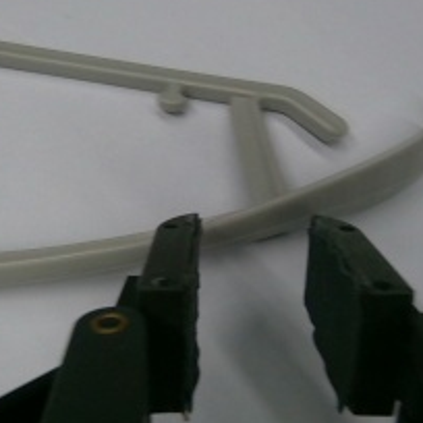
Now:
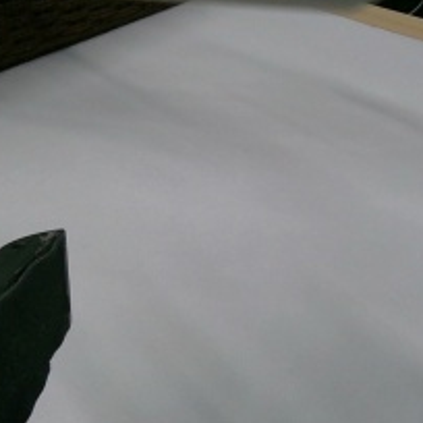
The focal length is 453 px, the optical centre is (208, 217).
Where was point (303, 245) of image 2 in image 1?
[132, 194]
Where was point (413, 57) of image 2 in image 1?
out of view
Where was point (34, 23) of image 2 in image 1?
out of view
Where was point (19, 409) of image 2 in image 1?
on the gripper
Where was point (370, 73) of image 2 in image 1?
out of view
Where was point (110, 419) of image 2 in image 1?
out of view
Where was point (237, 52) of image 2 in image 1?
out of view
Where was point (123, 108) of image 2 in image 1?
out of view
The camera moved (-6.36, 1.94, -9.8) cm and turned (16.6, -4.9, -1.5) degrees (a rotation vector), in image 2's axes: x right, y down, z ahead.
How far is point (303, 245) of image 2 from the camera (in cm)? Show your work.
In image 1: (132, 194)
Lens distortion: small
With the camera's turn undone = (132, 194) rotated by (-16.6, 4.9, 1.5) degrees = (169, 325)
Shift in x = 169 − 303 = -134 px
Pixels from centre = 169 − 208 = -39 px
Depth = (focal length × move right − pixels from centre × move ahead) / shift = (453 × (-6.36) − (-39) × (-9.8)) / (-134) = (-2881.08 − 382.2) / (-134) = -3263.28 / (-134) = 24.4 cm
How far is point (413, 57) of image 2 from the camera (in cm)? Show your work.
In image 1: out of view, so can't triangulate
Depth by eye ≈ 37.9 cm
